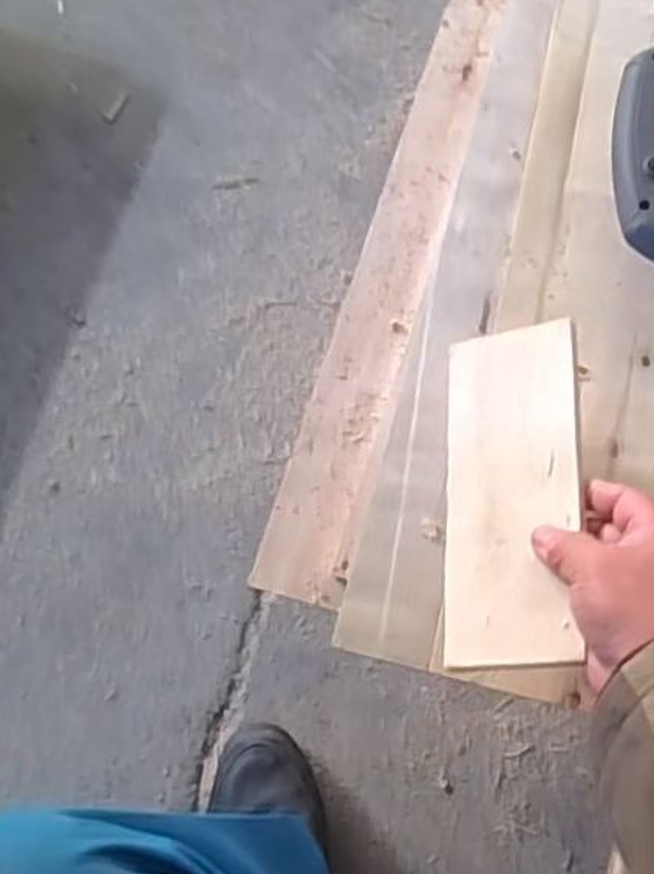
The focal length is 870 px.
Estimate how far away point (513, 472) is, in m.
0.550
